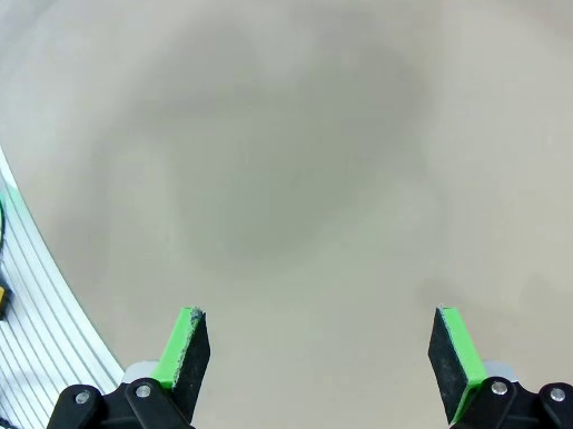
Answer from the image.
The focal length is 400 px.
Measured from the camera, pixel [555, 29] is 30.4 cm away.
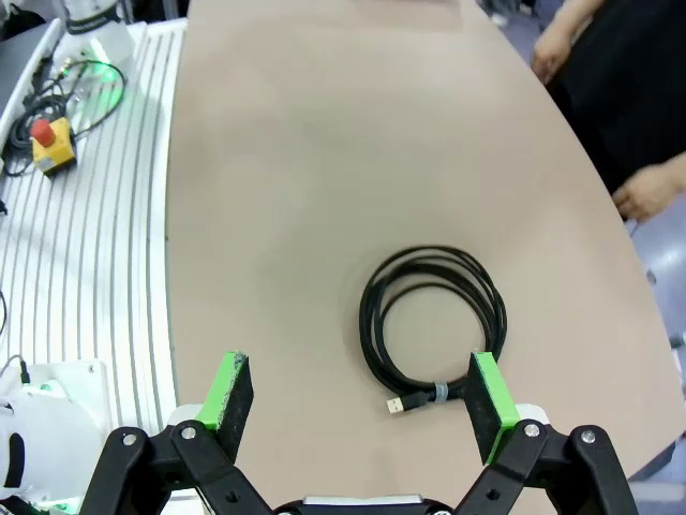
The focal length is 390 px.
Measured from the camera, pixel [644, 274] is 43.7 cm away.
